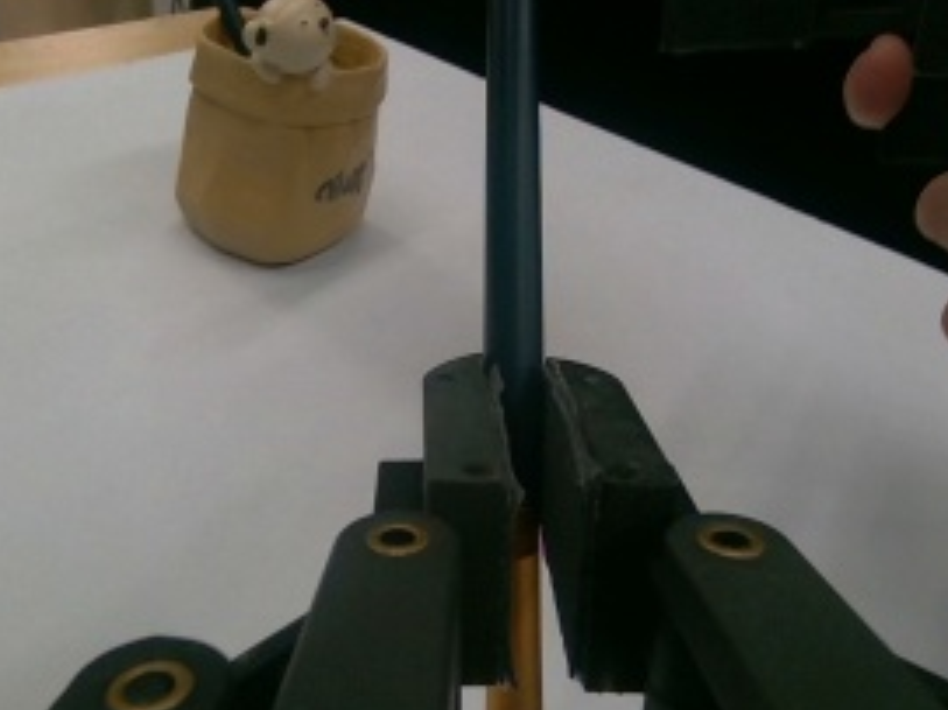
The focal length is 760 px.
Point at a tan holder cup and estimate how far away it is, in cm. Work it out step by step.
Position in the image: (281, 145)
Edge pixels: (186, 129), (374, 154)
Size in pixels = sqrt((374 - 186)^2 + (154 - 129)^2) = 190 px
Real size ≈ 7.4 cm
Distance from the camera = focal length * real size / size in pixels = 760 * 7.4 / 190 = 29.6 cm
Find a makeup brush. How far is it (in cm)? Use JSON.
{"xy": [512, 208], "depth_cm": 11.4}
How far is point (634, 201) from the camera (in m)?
0.430
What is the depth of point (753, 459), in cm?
28.4
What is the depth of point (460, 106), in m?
0.481
